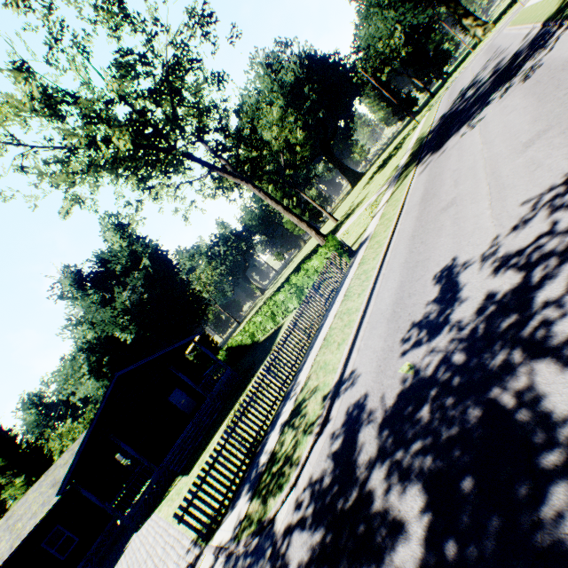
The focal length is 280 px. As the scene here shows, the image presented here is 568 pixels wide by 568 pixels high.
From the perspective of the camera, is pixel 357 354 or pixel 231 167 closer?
pixel 357 354

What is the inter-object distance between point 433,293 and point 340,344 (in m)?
3.46

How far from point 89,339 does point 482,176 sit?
4018 centimetres

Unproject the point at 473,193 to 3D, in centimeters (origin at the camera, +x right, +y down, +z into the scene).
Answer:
(602, -289, 902)

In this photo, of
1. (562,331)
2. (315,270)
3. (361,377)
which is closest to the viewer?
(562,331)

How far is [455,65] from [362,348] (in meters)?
97.8

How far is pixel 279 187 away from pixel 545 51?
204ft

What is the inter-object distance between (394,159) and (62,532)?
51.9 meters

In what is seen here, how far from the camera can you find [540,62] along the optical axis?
42.0 feet

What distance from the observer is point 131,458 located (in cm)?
2805

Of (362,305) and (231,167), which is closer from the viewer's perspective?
(362,305)

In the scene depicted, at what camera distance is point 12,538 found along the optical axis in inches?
637

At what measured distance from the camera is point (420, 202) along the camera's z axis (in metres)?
13.4

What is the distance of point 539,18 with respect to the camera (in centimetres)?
1988

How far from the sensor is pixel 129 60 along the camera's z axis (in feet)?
48.0

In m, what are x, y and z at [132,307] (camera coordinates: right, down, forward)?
(-16.77, 2.61, 31.47)

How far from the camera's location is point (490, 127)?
12.2 m

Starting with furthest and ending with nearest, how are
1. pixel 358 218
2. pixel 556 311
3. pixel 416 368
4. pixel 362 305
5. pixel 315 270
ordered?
pixel 358 218
pixel 315 270
pixel 362 305
pixel 416 368
pixel 556 311

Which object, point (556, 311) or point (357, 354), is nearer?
point (556, 311)

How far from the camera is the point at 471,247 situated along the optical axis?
22.6 ft

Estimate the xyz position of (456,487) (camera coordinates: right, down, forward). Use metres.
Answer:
(2.10, 2.47, 3.45)

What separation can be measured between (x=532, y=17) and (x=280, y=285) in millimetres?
44419

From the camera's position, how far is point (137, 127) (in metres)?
19.2
